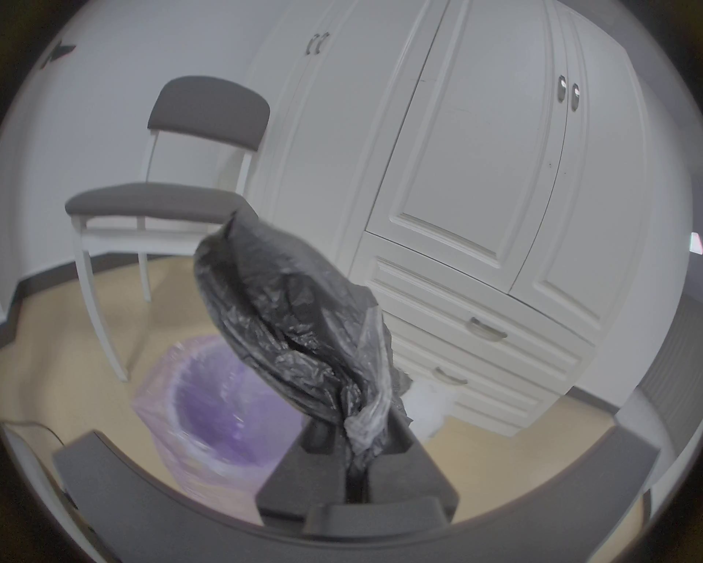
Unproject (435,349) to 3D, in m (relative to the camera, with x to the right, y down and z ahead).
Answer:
(0.237, 0.191, 0.491)

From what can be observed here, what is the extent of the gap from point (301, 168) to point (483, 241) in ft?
1.784

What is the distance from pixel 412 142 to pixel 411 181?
102 millimetres

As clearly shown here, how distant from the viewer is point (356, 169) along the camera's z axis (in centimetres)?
46.0

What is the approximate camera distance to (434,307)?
0.463 meters

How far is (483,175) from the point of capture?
0.348m

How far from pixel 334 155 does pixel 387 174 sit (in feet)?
0.551

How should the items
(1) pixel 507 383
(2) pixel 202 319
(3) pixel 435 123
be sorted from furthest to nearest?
(2) pixel 202 319 → (1) pixel 507 383 → (3) pixel 435 123

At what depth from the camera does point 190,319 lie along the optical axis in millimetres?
543

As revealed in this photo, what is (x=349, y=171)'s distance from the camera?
1.538 ft

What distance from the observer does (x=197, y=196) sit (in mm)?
297

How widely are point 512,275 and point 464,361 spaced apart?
0.264 meters

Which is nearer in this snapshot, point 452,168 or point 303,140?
point 452,168

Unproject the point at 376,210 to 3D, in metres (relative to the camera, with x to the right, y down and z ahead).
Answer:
(0.065, -0.183, 0.467)

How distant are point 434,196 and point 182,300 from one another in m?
0.936

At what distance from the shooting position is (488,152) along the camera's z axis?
32.6 centimetres

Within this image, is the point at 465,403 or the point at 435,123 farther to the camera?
the point at 465,403

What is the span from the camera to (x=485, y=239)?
0.382 metres

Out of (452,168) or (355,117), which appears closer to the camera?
(452,168)

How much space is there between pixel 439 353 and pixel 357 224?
1.394ft

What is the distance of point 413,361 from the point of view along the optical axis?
0.527 m

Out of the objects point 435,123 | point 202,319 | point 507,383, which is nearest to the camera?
point 435,123

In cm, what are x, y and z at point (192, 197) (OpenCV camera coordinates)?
(-30.9, -16.4, 28.0)
